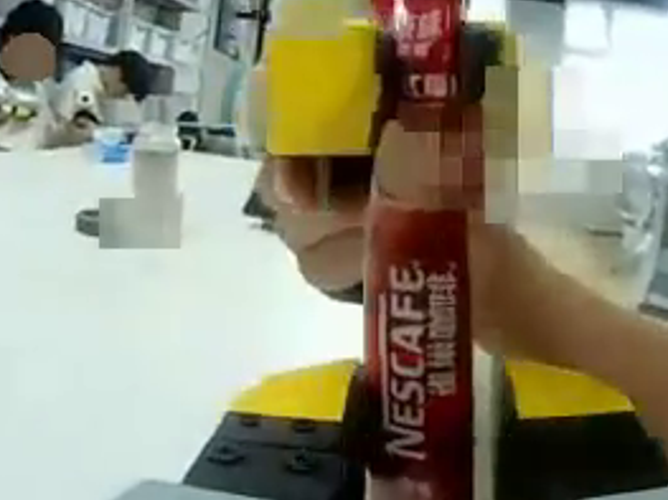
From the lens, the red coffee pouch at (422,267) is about 0.094m away.
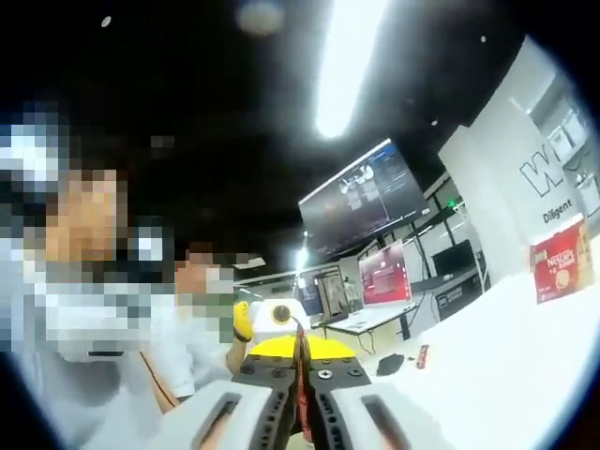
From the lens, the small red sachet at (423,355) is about 0.388m away.
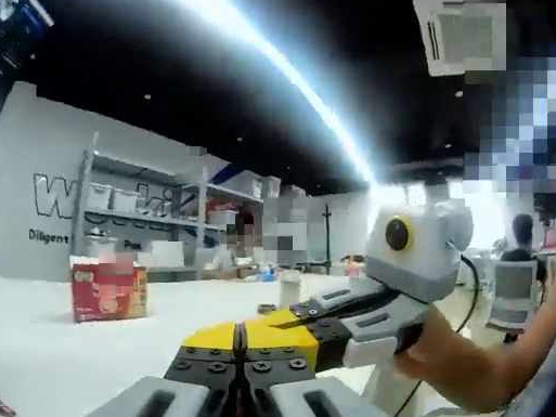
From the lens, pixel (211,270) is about 1.624m away.
